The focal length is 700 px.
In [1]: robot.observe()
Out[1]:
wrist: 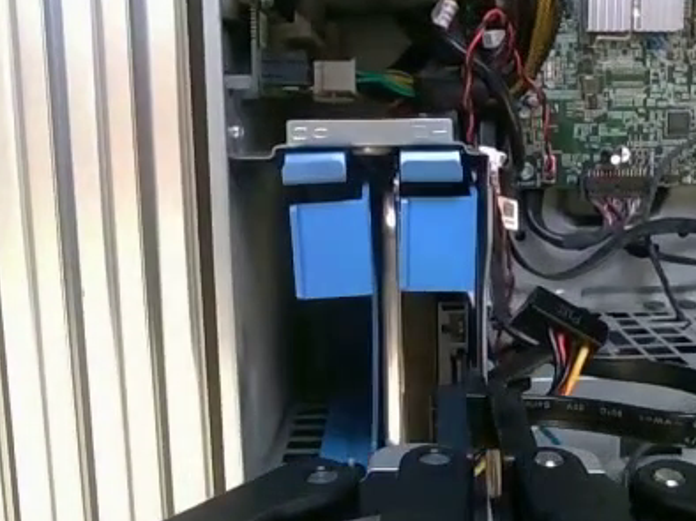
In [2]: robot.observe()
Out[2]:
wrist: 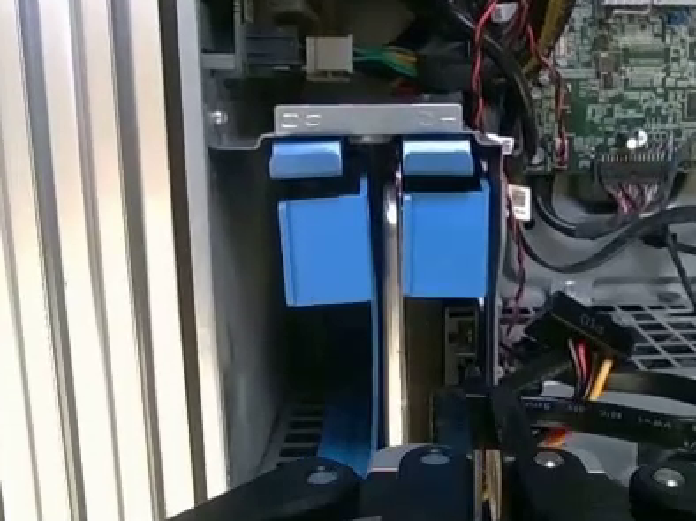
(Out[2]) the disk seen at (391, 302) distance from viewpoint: 18 centimetres.
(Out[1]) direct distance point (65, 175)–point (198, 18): 21 centimetres.
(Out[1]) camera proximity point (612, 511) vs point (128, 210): Point (612, 511).
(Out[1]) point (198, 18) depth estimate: 17 centimetres.
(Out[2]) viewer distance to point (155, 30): 31 centimetres.
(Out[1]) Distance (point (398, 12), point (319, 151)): 15 centimetres.
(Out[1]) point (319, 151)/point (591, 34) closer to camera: Point (319, 151).
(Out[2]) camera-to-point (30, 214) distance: 34 centimetres.
